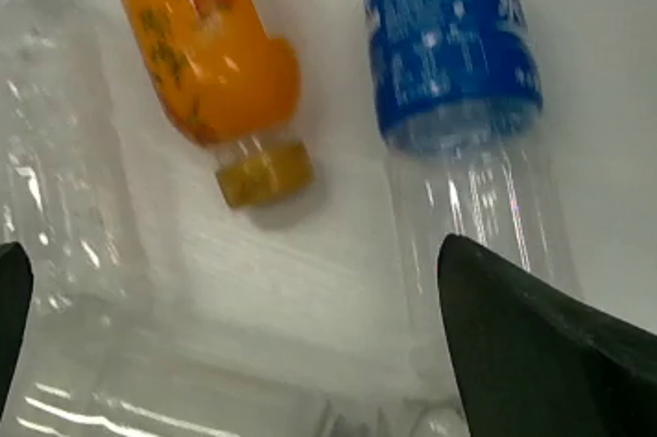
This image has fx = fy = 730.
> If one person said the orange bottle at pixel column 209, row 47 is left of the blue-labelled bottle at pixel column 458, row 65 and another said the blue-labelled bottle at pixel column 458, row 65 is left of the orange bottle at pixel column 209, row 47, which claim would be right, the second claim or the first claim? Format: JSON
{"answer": "the first claim"}
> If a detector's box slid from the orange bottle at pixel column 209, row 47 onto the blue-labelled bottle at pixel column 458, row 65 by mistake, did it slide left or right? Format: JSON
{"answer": "right"}
